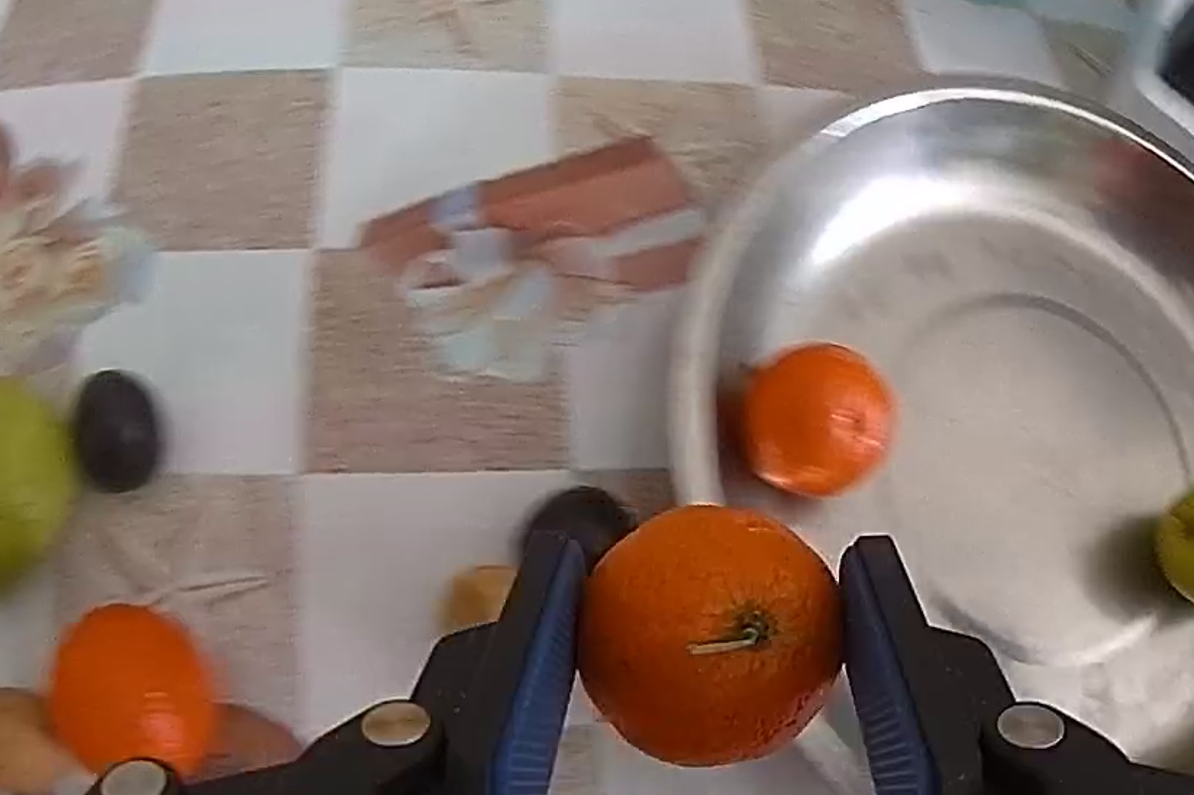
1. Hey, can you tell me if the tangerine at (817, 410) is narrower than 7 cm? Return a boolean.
True
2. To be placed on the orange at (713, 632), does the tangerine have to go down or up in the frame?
down
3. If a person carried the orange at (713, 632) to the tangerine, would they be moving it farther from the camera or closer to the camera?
farther
